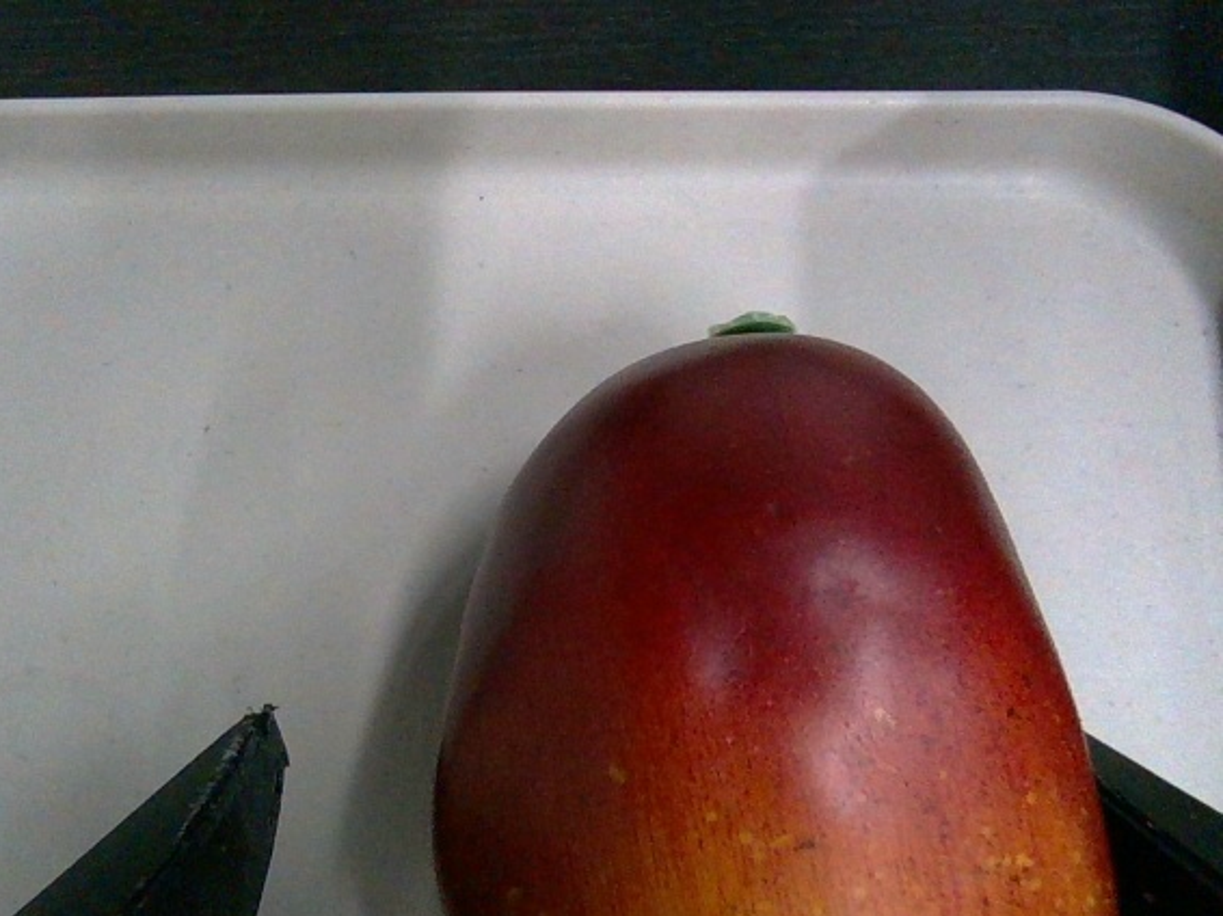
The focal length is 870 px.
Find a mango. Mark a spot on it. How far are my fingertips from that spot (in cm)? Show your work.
Where the fingertips would meet: pixel (627, 734), depth ~ 10.0 cm
Mango: pixel (783, 716), depth ~ 6.6 cm
Ahead = object depth - fingertip depth = 6.6 - 10.0 = -3.4 cm
Right of the fingertips ~ 0.9 cm
Down from the fingertips ~ -0.9 cm
Distance = sqrt(ahead**2 + right**2 + down**2) = sqrt((-3.4)**2 + 0.9**2 + (-0.9)**2) = 3.6 cm
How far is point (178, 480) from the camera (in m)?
0.129
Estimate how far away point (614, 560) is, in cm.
7.5
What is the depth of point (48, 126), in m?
0.135
